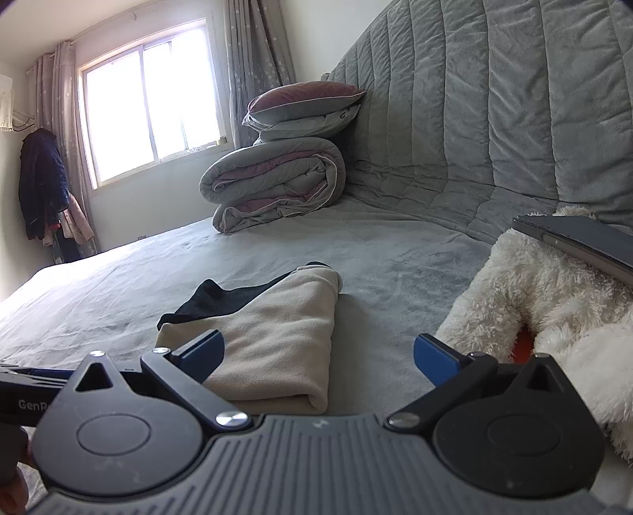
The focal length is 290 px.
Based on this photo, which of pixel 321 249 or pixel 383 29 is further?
pixel 383 29

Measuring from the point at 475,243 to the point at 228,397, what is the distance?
15.59 inches

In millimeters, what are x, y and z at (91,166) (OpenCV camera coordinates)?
(-2156, -907, 2058)

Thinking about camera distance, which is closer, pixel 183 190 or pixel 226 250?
pixel 226 250

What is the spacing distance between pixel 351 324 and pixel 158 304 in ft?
1.27

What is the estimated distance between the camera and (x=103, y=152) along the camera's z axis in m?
2.09

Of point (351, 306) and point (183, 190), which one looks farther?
point (183, 190)

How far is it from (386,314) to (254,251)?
1.433ft

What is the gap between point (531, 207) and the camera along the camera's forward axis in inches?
13.85

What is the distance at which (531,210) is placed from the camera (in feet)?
1.15

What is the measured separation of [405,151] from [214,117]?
7.410 ft

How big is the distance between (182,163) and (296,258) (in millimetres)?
2243

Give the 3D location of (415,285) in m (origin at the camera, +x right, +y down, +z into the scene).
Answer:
(0.124, 0.030, 0.363)

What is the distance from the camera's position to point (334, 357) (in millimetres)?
279

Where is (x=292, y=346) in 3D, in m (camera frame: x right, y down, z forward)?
(-0.025, 0.078, 0.264)

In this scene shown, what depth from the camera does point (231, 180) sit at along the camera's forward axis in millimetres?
947

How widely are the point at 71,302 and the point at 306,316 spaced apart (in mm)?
794

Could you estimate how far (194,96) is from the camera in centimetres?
221.7

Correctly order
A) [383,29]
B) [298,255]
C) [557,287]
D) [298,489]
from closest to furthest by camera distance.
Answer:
[298,489] → [557,287] → [298,255] → [383,29]

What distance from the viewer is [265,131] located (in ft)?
3.02

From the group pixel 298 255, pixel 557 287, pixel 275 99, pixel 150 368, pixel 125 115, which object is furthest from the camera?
pixel 125 115

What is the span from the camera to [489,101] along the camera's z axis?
391mm

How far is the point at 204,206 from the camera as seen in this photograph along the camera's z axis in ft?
7.91
